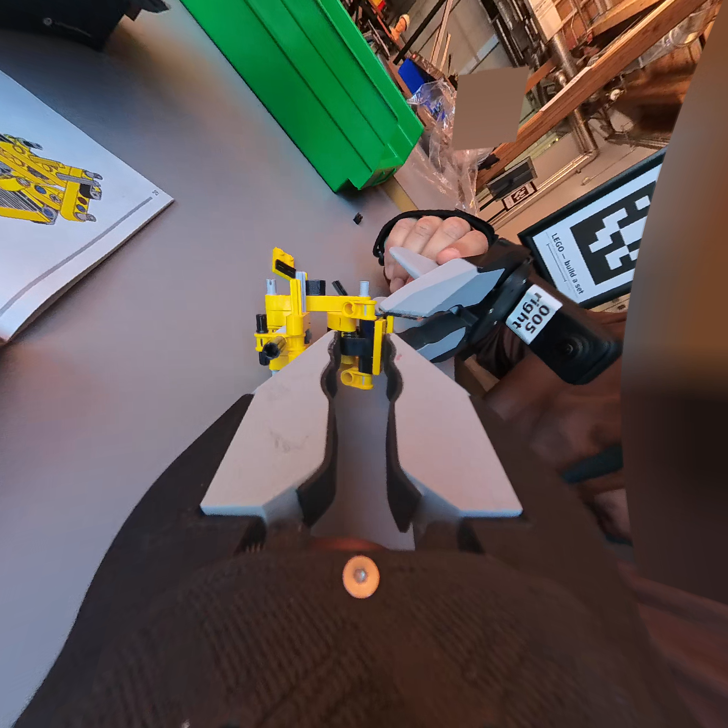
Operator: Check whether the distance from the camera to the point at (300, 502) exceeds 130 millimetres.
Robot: no
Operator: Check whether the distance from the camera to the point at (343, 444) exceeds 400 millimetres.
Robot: no
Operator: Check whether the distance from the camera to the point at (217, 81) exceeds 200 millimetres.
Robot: yes
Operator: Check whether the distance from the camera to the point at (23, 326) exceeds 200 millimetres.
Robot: no
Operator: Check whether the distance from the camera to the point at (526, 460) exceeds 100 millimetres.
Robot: no
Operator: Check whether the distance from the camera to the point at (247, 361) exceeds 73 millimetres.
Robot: yes
